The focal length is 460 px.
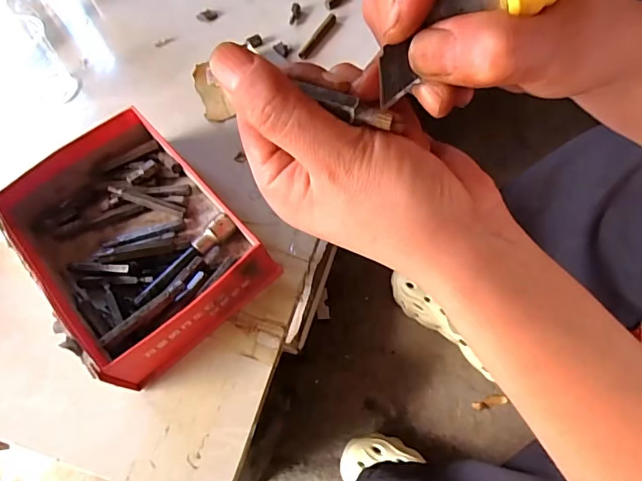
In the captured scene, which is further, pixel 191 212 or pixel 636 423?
pixel 191 212

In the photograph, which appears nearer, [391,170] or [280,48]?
[391,170]

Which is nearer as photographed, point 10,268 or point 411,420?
point 10,268

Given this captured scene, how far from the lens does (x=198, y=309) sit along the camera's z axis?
0.36m

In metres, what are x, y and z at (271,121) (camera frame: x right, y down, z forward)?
(-0.017, -0.041, 0.162)

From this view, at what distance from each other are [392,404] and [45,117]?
0.63m

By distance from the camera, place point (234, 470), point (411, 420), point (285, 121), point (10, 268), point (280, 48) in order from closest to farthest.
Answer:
point (285, 121) < point (234, 470) < point (10, 268) < point (280, 48) < point (411, 420)

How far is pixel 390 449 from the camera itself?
0.67m

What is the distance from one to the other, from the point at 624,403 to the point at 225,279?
0.27 meters

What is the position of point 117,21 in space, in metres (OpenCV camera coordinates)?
(-0.247, -0.267, 0.591)

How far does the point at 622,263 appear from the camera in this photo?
39.6 cm

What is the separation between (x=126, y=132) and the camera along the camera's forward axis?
0.45 metres

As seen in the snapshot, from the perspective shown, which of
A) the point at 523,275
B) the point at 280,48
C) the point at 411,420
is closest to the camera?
the point at 523,275

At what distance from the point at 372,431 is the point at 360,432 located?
0.069ft

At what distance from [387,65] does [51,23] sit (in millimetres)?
628

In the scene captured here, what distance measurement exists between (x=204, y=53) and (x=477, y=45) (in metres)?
0.46

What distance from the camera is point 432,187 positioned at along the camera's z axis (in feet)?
0.55

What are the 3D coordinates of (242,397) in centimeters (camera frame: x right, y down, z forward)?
(-6.0, 12.2, 35.6)

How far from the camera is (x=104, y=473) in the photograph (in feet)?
1.13

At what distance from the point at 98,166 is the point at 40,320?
0.492 feet

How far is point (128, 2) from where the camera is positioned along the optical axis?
1.990ft

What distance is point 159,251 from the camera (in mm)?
396

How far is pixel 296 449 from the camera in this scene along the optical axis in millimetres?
747
